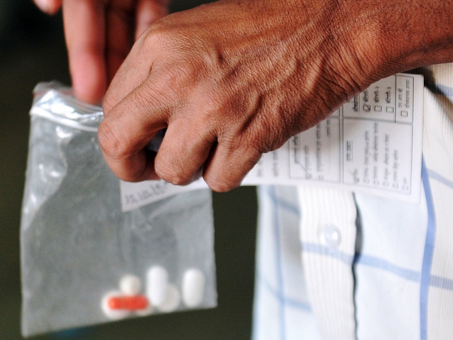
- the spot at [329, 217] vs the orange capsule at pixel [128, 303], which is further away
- The orange capsule at pixel [128, 303] is the more distant one.
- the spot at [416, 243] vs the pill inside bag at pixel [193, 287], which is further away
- The pill inside bag at pixel [193, 287] is the more distant one.
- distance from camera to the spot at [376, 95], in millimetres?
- 229 mm, roughly.
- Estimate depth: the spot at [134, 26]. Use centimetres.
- 27.7 cm from the camera.
